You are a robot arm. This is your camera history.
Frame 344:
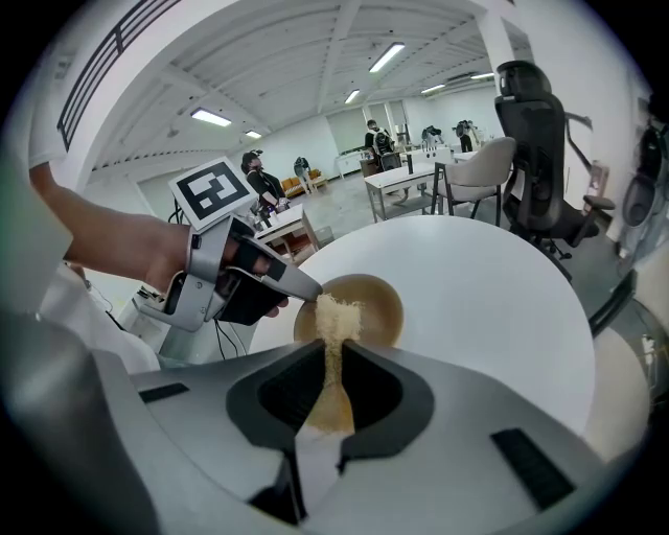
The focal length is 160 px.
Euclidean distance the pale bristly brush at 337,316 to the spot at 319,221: 3.14 m
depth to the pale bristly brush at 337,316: 0.11 m
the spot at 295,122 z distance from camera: 3.98 m
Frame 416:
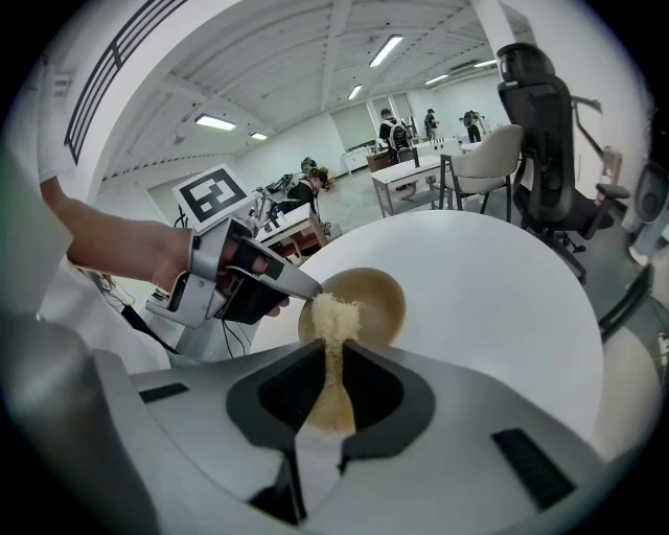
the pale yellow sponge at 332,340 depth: 0.11 m
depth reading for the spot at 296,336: 0.22 m
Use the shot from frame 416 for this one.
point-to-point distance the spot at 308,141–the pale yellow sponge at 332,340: 5.99 m
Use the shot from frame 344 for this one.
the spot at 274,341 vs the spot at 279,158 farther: The spot at 279,158
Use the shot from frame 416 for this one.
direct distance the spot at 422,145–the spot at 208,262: 4.67 m
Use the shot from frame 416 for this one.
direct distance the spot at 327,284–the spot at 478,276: 0.20 m
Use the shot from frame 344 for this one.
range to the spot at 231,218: 0.15 m
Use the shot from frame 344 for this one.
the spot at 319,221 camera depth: 3.09 m
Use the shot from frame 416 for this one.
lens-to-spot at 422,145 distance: 3.03 m
